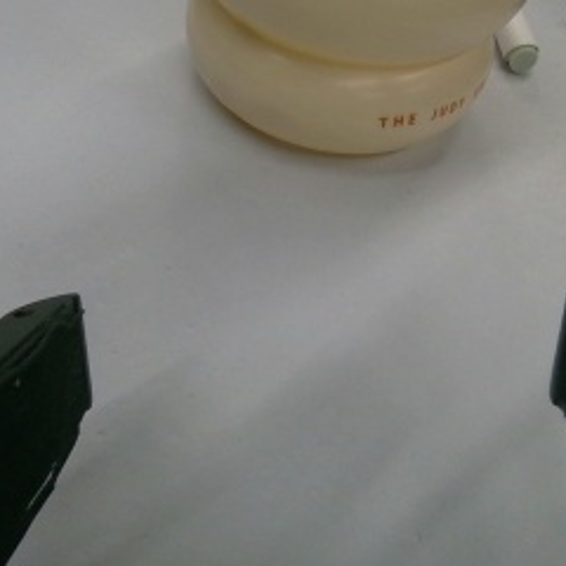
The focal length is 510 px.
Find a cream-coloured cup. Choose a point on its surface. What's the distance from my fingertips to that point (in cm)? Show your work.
Where the fingertips would meet: at (310, 317), depth: about 11.4 cm
Cream-coloured cup: at (333, 107), depth: about 14.6 cm
Forward = object depth - fingertip depth = 14.6 - 11.4 = 3.2 cm
Right of the fingertips: about 0.9 cm
Down from the fingertips: about -5.8 cm
Straight-line distance = sqrt(forward^2 + right^2 + down^2) = sqrt(3.2^2 + 0.9^2 + (-5.8)^2) = 6.7 cm
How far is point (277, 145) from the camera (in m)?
0.171
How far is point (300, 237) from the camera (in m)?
0.151
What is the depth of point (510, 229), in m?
0.160
